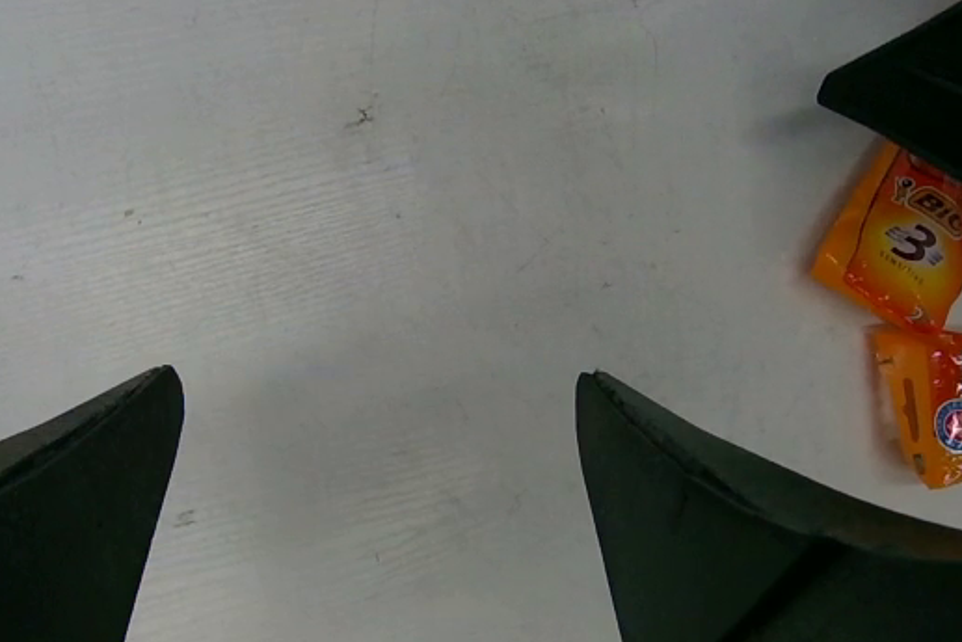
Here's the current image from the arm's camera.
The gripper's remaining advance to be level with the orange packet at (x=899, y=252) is 0.148 m.
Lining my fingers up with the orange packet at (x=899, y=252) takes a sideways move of 0.228 m right.
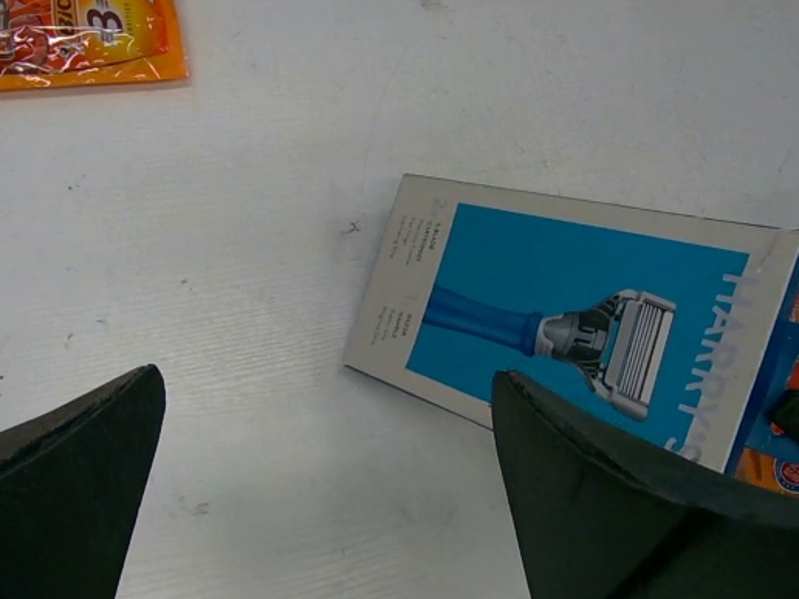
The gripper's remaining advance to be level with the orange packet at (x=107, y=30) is 0.272 m.
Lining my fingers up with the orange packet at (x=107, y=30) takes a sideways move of 0.143 m left.
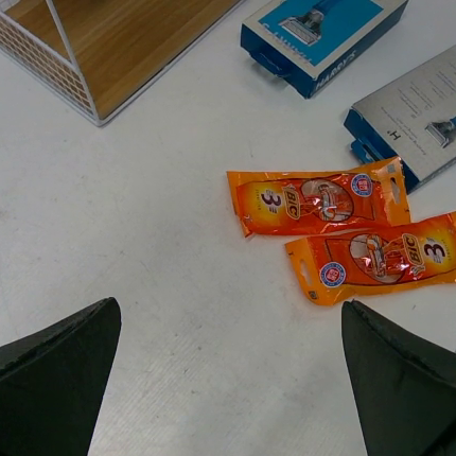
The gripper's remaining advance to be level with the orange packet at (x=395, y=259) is 0.182 m.
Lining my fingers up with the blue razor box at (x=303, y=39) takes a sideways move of 0.066 m right.
